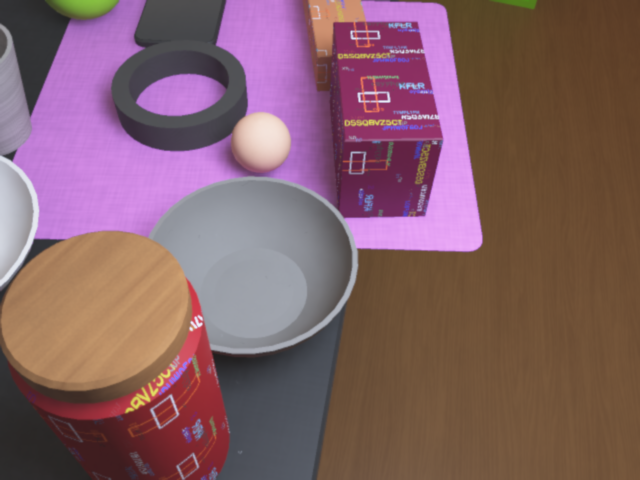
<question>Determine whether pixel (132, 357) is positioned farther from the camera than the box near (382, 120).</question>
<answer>no</answer>
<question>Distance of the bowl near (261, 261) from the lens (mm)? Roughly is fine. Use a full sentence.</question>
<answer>The depth of the bowl near (261, 261) is 432 mm.</answer>
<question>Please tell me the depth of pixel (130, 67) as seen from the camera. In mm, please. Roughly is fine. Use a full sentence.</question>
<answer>Pixel (130, 67) sits 514 mm from the camera.</answer>
